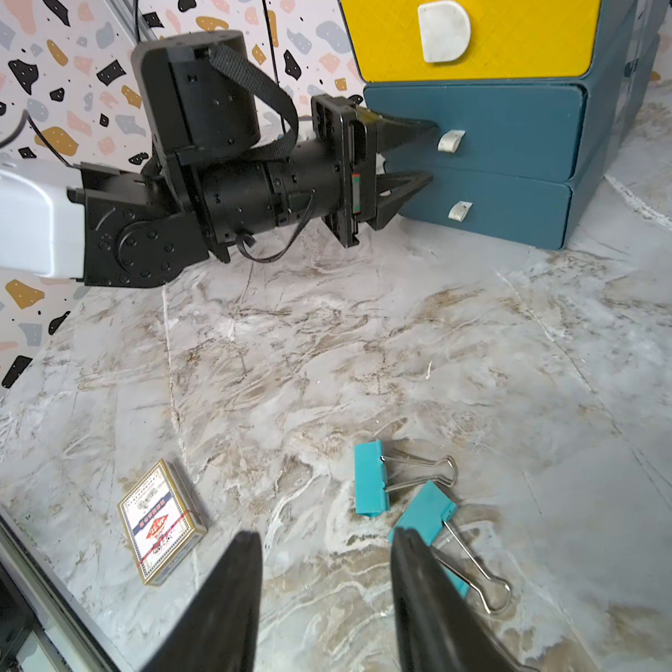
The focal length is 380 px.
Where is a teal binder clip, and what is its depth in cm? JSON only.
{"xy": [371, 472], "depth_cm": 29.4}
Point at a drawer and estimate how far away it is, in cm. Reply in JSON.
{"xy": [531, 38], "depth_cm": 23.8}
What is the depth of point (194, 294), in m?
0.538
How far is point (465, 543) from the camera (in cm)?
26.4
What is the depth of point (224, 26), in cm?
63.6
